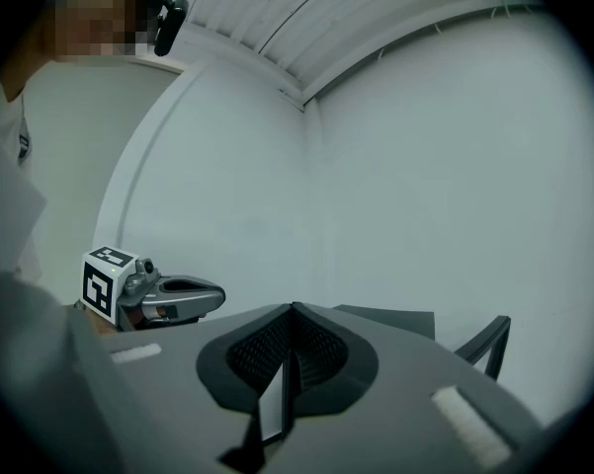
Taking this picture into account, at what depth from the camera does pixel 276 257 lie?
0.758 meters

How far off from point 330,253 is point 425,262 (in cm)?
45.5

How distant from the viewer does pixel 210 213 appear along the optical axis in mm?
554

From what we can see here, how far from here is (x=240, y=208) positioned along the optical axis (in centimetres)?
65.5

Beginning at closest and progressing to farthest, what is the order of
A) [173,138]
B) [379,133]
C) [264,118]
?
1. [173,138]
2. [379,133]
3. [264,118]

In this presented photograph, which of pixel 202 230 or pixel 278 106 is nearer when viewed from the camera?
pixel 202 230

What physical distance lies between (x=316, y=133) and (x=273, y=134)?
14.23 inches

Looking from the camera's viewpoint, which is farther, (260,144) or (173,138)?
(260,144)

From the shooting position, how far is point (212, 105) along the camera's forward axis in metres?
0.574

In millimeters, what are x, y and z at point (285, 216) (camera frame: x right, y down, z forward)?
(-67, -115, 837)

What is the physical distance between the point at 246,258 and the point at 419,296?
740 millimetres

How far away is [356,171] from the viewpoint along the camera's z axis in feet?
2.501

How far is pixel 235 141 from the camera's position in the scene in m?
0.666

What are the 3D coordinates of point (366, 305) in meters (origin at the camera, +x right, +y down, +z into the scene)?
(0.318, 0.317, 0.620)

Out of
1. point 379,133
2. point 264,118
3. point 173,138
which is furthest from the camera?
point 264,118

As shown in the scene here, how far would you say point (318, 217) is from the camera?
89.0 cm

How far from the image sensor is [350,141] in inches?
32.04

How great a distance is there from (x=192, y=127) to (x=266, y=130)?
46.1 centimetres

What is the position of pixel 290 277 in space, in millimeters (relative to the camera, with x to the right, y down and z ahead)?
(-37, 225, 800)

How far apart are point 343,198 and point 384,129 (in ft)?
1.529

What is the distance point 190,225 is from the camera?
494 mm

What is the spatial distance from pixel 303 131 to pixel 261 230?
97.8cm
